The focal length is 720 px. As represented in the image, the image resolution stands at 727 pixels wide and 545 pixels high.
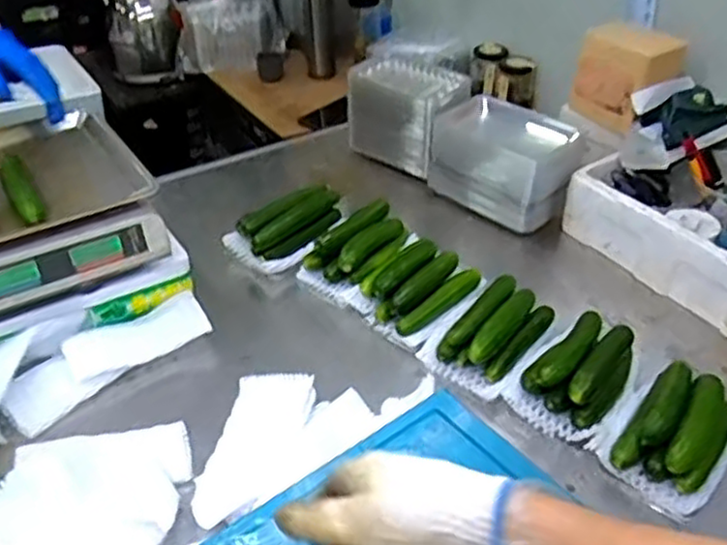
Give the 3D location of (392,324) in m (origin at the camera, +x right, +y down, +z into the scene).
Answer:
(0.035, 0.064, 0.875)

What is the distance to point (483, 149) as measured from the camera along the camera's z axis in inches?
41.34

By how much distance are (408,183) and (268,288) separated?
1.124 feet

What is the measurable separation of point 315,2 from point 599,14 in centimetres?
61.1

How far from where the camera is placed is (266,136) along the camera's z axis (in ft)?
4.985

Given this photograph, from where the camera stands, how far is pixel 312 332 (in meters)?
0.917

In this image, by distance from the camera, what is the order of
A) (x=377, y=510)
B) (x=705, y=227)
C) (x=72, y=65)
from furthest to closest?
(x=72, y=65), (x=705, y=227), (x=377, y=510)

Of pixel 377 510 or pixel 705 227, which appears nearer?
pixel 377 510

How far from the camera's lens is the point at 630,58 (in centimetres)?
101.3

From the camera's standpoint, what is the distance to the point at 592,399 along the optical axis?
75.1cm

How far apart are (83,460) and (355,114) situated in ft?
2.439

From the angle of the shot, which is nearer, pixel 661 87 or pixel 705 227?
pixel 705 227

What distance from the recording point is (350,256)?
92.0cm

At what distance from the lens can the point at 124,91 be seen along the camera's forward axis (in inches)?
73.92

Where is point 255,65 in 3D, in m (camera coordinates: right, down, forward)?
(-0.252, -0.481, 1.670)

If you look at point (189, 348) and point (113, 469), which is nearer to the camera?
point (113, 469)

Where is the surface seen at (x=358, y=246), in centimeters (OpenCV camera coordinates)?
(-0.6, -3.4, 93.7)

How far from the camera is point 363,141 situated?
4.049 feet

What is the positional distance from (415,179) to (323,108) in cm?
66.4

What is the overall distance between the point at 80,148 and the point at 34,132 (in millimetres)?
79

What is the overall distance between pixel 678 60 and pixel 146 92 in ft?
4.254

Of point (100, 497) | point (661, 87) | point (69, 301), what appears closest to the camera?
point (100, 497)

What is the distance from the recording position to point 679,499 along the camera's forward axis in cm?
69.1
